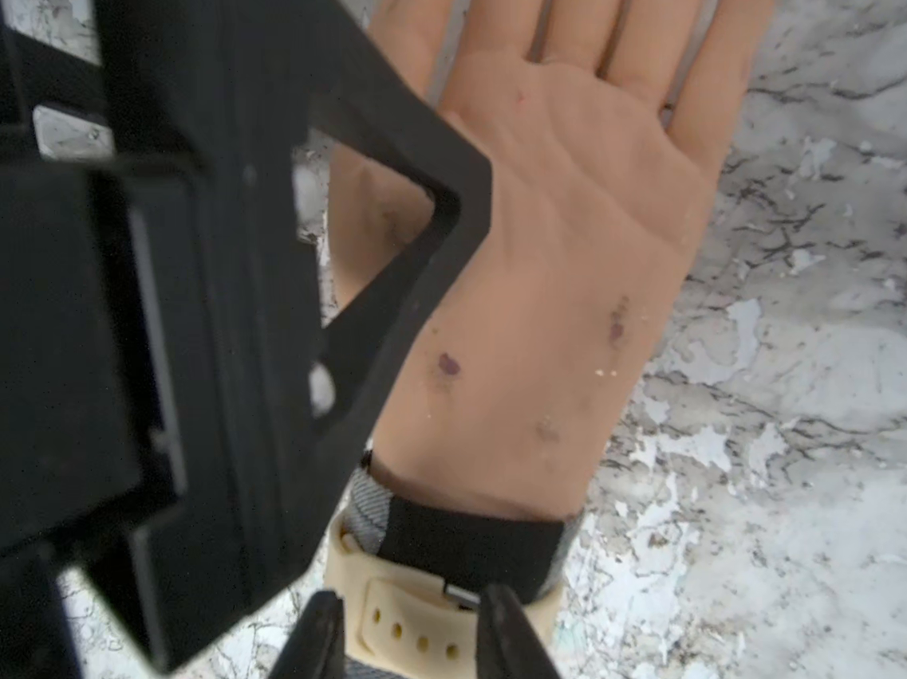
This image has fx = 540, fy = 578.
how far is the watch at 406,635 in front of gripper along the direction its pointing
Roughly 0.6 cm ahead of the tips.
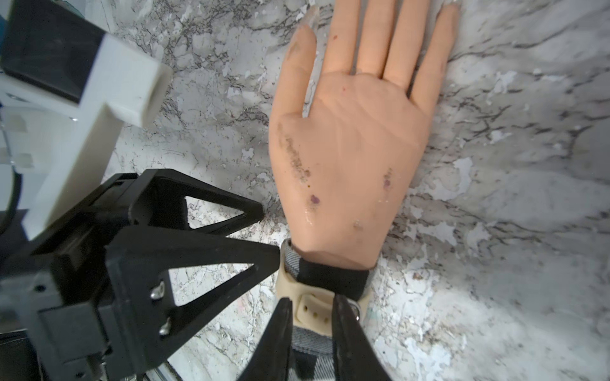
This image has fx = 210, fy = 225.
how far is the watch at 313,312 in front of gripper along the direction its pointing
Roughly 0.5 cm ahead of the tips.
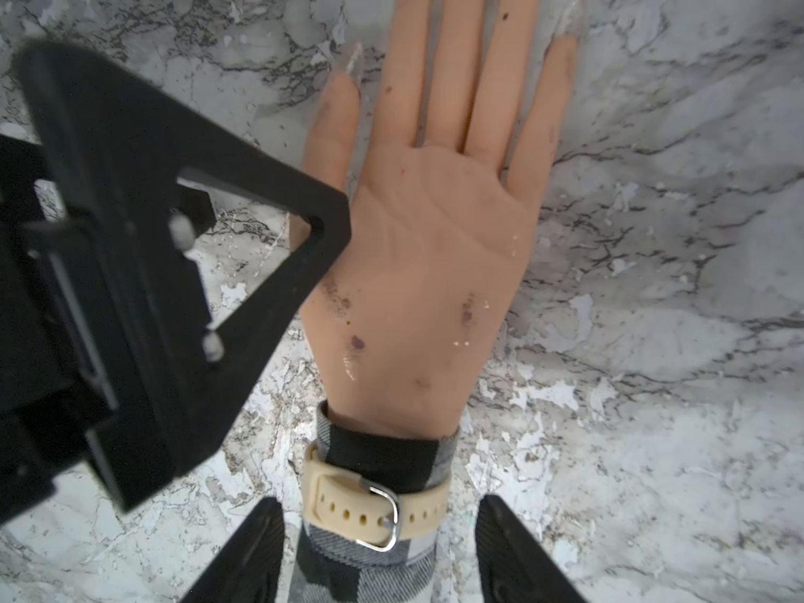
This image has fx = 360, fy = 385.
how far is the watch at 342,505 in front of gripper along the direction its pointing
Roughly 1.7 cm ahead of the tips.
